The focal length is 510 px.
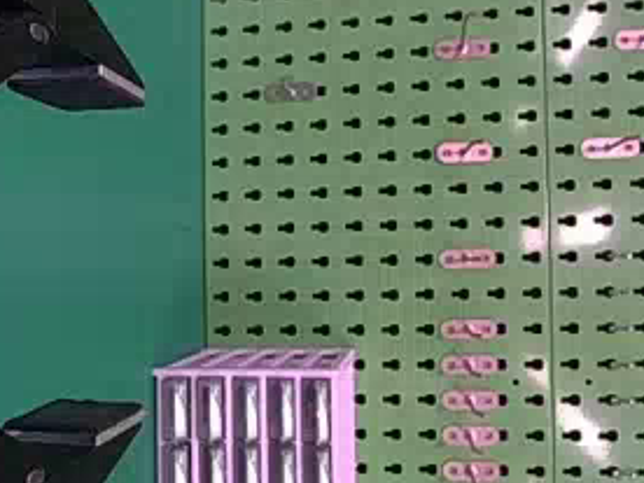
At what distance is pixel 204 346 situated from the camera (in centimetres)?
75.2

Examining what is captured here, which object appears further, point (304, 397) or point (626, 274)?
point (626, 274)

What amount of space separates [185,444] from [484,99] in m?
0.595

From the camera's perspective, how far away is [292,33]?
755 millimetres

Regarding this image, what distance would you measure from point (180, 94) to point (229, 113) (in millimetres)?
84

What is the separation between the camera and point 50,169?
0.460m

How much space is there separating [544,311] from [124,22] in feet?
2.077

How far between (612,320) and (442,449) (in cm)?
29.7

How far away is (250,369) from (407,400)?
241 millimetres

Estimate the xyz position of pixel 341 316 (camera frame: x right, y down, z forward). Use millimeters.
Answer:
(30, 108, 725)

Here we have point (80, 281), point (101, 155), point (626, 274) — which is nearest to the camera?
point (80, 281)

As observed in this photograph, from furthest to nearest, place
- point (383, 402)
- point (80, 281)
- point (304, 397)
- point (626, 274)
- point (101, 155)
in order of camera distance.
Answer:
point (383, 402), point (626, 274), point (304, 397), point (101, 155), point (80, 281)

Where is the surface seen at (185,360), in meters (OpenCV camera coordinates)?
(-0.174, 0.154, 0.664)

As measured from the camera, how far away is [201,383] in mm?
596

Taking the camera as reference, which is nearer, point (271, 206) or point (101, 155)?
point (101, 155)

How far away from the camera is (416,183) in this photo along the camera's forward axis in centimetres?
71.3

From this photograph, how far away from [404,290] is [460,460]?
25.3 cm

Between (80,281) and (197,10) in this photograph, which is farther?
(197,10)

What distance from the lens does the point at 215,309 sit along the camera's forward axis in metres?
0.760

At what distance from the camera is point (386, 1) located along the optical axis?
2.402 ft

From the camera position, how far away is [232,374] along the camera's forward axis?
0.593 m

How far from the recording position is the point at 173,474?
1.942 feet

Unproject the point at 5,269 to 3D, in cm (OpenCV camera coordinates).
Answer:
(-24.3, 2.2, 41.0)
